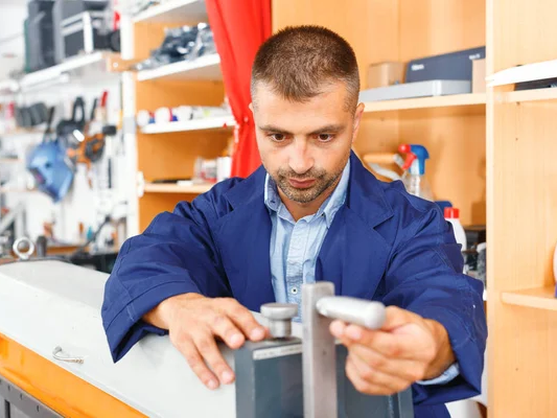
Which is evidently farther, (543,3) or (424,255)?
(543,3)

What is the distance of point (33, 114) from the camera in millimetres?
4929

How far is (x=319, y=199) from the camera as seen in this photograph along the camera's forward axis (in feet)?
4.31

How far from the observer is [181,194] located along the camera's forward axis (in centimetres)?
338

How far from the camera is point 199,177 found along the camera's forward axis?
128 inches

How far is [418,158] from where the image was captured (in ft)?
7.70

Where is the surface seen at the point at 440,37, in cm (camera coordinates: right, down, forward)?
(53, -56, 250)

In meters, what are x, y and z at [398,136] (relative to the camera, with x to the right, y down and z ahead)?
(0.40, -0.24, 2.56)

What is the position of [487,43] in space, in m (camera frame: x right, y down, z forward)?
(0.49, -0.39, 1.82)

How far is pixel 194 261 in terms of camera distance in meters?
1.29

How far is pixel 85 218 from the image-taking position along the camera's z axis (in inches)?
186

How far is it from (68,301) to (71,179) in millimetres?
3706

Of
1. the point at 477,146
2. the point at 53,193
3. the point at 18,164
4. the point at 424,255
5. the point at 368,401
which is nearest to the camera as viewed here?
the point at 368,401

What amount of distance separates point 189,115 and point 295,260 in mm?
1701

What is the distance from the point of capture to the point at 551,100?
1883 mm

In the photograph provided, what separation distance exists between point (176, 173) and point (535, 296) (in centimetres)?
189

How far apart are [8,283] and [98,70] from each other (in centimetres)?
261

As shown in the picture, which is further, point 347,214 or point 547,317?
point 547,317

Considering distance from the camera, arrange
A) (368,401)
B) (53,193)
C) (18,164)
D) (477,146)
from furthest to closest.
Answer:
1. (18,164)
2. (53,193)
3. (477,146)
4. (368,401)

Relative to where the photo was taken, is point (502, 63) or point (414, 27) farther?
point (414, 27)

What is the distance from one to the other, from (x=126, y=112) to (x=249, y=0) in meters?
1.01

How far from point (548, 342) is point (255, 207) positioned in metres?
1.00

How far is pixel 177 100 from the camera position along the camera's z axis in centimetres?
327
